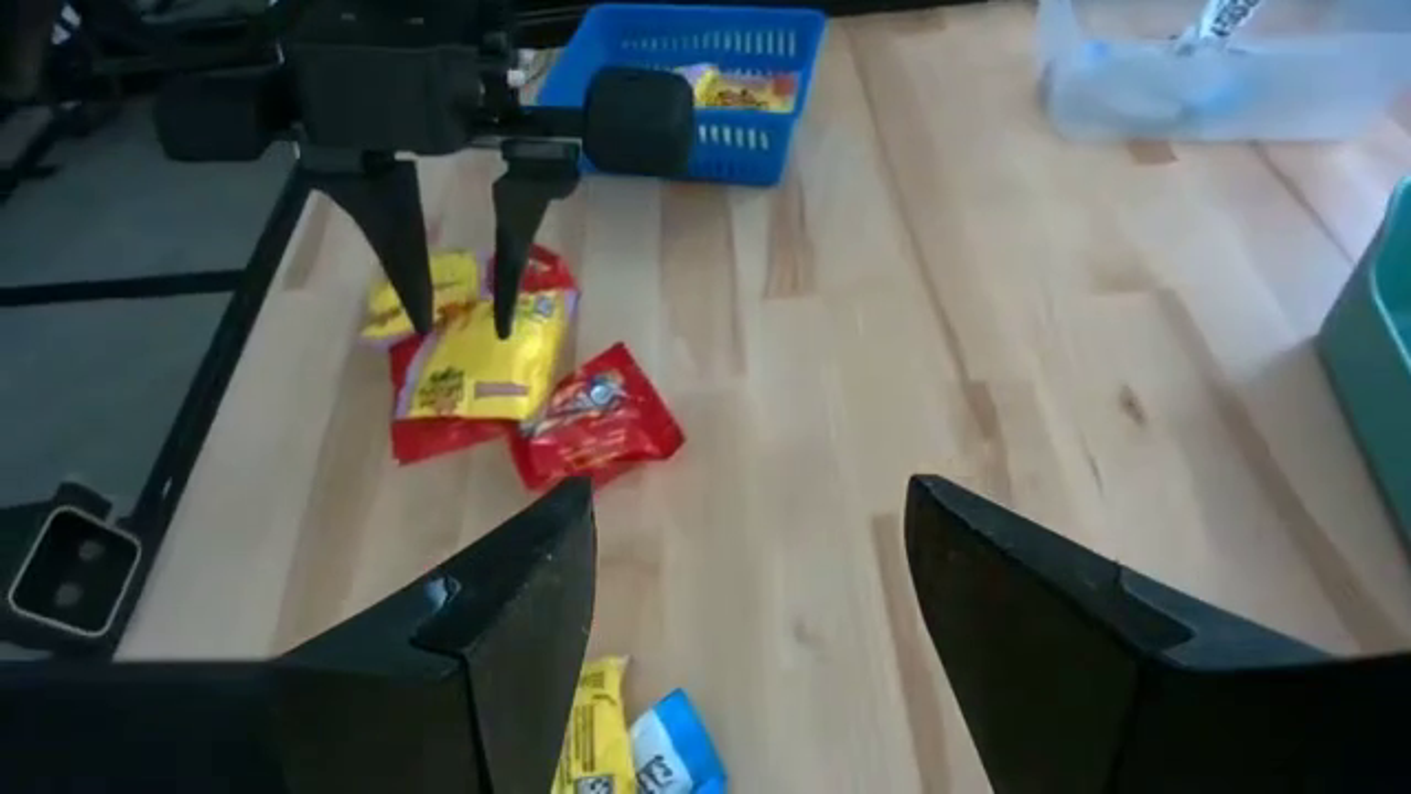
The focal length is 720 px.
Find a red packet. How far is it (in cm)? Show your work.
Location: (605, 428)
Edge pixels: (522, 479), (656, 390)
Apparent size = sqrt((656 - 522)**2 + (479 - 390)**2) = 161 px
Physical size ~ 7.4 cm
Distance = focal length * physical size / apparent size = 720 * 7.4 / 161 = 33.1 cm
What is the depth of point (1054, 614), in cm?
7.2
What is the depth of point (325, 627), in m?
0.295
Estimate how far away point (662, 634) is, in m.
0.282
